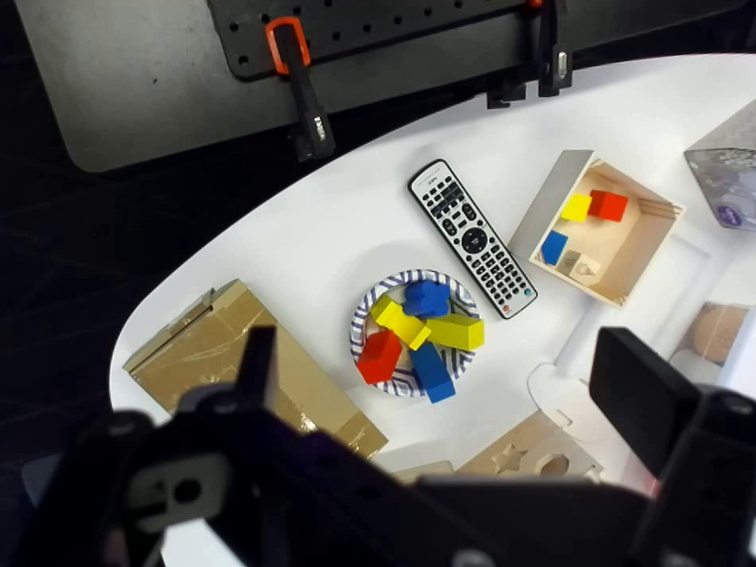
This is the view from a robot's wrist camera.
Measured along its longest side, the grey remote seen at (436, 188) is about 20.4 centimetres.
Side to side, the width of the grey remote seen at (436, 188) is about 5.0 centimetres.
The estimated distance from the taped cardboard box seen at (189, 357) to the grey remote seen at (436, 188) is 32.2 centimetres.
